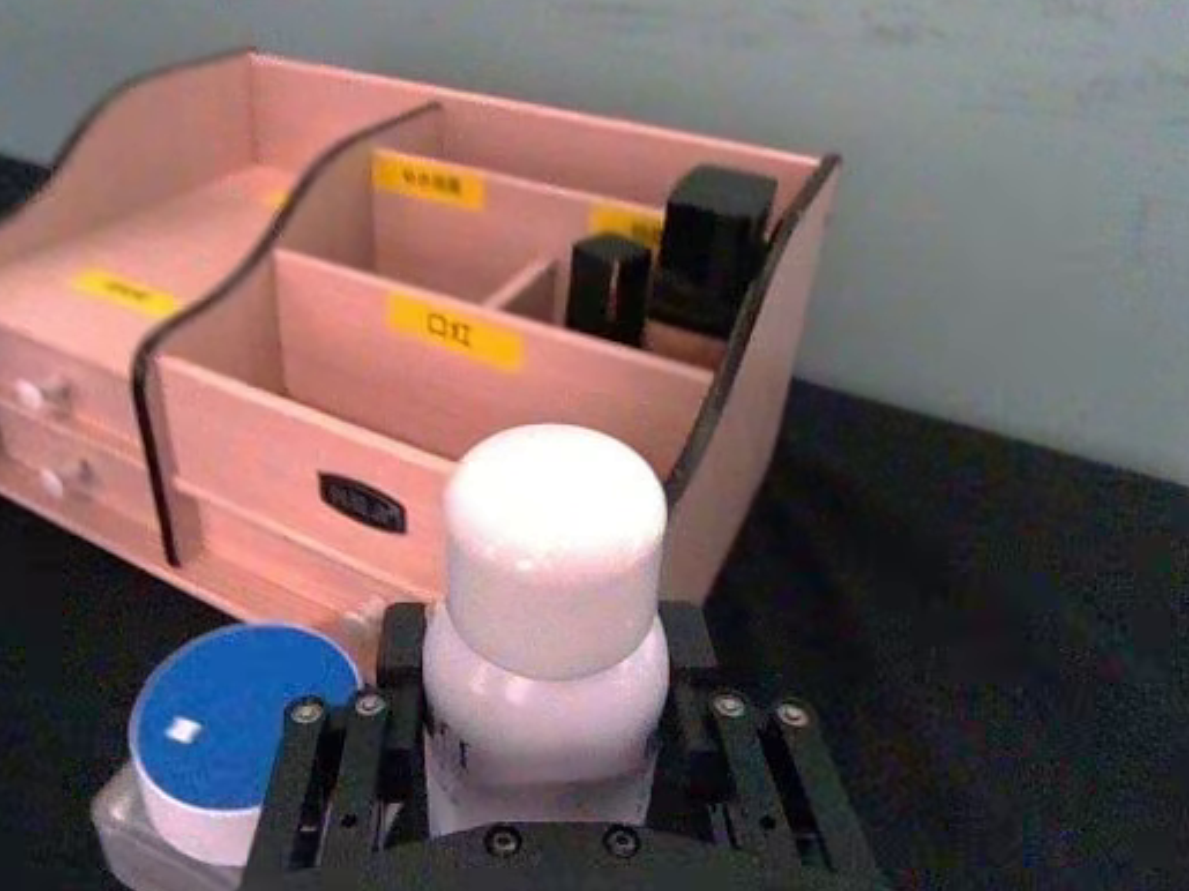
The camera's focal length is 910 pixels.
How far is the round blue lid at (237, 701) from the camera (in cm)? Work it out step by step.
True size ≈ 5.0 cm
Edges: (162, 791), (299, 629)
Size in the image = √((299 - 162)² + (791 - 629)²) = 212 px
Distance = focal length · true size / size in the image = 910 · 5.0 / 212 = 21.5 cm
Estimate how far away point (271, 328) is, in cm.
32.5
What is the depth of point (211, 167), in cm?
42.9
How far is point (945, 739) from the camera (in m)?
0.276
